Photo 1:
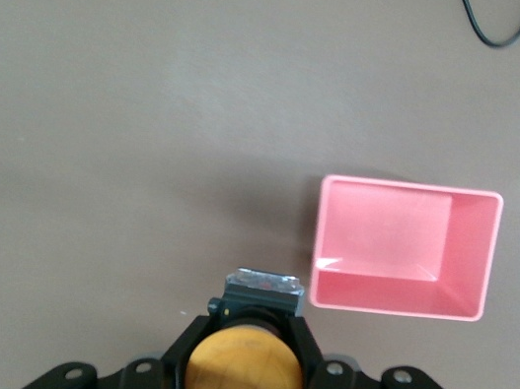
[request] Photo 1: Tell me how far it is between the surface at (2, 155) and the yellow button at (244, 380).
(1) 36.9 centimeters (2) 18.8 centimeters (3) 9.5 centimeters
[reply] 1
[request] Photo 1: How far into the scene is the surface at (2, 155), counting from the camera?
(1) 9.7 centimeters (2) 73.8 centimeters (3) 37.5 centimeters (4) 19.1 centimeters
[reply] 3
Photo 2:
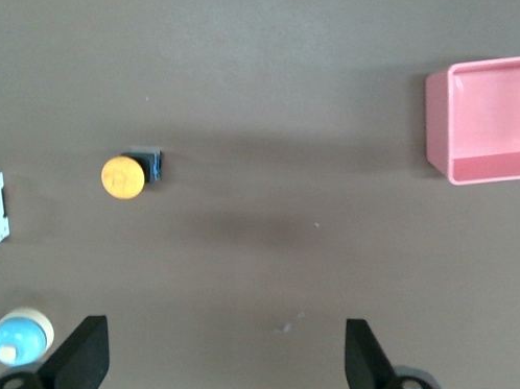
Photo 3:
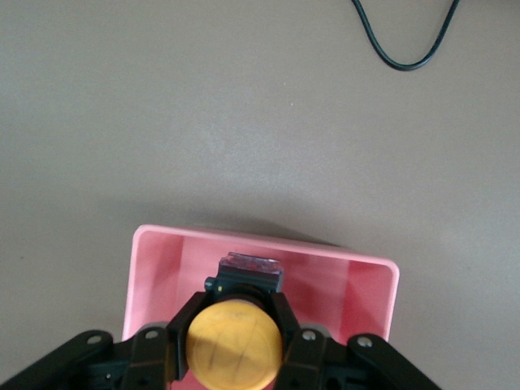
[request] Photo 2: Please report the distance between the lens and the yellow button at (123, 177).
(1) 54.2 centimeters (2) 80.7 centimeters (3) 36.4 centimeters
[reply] 3
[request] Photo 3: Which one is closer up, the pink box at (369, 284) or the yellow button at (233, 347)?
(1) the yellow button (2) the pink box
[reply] 1
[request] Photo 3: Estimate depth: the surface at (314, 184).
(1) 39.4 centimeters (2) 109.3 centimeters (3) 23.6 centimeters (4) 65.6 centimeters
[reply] 3
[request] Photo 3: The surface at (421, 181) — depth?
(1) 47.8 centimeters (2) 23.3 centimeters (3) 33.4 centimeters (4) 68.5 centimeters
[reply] 2
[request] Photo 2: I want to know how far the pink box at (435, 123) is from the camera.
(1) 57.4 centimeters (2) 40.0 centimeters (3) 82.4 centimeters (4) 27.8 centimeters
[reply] 2
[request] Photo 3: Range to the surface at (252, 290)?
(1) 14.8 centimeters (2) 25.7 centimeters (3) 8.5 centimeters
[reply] 1
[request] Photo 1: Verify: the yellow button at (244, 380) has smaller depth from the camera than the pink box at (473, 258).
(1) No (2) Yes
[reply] 2
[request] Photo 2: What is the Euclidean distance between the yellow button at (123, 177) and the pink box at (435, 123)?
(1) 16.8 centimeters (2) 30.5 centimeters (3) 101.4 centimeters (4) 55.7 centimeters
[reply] 2
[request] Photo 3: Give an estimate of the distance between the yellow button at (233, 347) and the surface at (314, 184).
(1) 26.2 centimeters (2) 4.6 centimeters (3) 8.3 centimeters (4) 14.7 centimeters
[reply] 4
